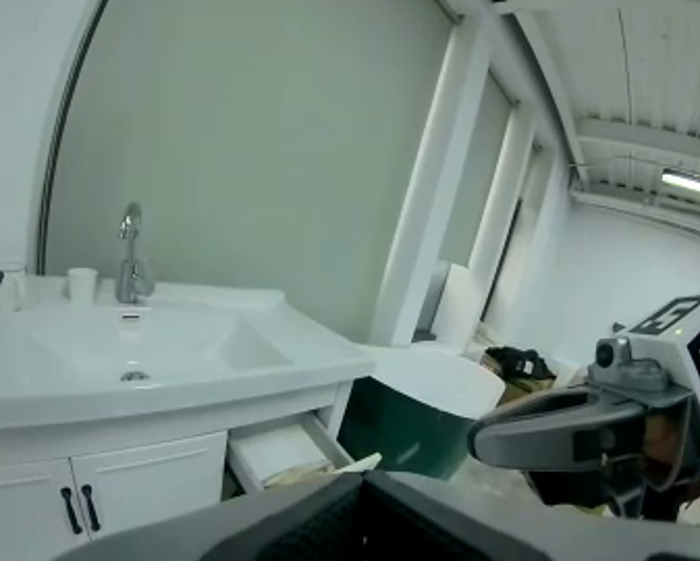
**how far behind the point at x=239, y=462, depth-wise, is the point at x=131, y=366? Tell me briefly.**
Just about 3.8 in.

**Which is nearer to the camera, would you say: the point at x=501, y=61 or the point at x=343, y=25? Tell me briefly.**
The point at x=343, y=25, it seems.

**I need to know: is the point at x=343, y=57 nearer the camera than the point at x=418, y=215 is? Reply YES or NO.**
YES.

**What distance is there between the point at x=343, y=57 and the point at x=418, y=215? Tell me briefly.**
It's about 34.4 in.

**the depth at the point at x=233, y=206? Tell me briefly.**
Depth: 43.2 in.

